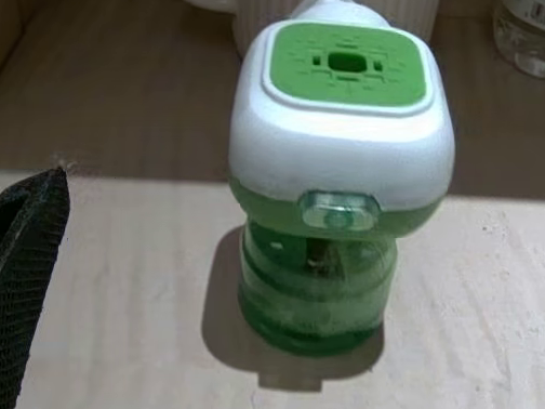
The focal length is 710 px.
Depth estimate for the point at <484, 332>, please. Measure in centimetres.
The depth is 21.1 centimetres.
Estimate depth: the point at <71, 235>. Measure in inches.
Roughly 9.1 inches from the viewpoint.
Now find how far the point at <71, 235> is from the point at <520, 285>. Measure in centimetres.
Estimated: 14.7 centimetres.
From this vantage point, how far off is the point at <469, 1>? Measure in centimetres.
I'd say 34.6 centimetres.
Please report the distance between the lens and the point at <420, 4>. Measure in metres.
It's about 0.276 metres away.
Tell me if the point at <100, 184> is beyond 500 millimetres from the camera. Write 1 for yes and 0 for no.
0
